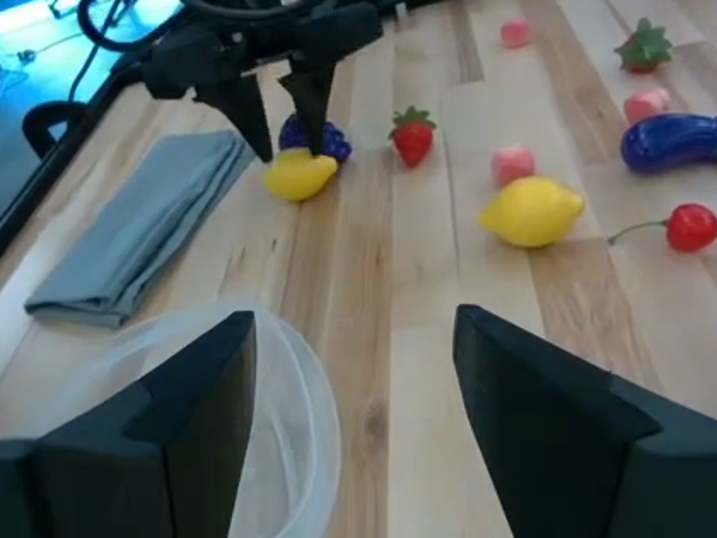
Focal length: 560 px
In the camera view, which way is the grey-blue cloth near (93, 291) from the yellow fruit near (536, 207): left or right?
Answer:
Left
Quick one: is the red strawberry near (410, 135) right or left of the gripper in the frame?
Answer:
Right
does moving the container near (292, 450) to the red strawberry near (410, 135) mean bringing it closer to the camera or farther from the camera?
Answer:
Farther
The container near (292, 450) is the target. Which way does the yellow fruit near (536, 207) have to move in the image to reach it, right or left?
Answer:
Left
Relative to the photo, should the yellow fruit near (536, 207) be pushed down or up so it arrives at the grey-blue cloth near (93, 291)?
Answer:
Down
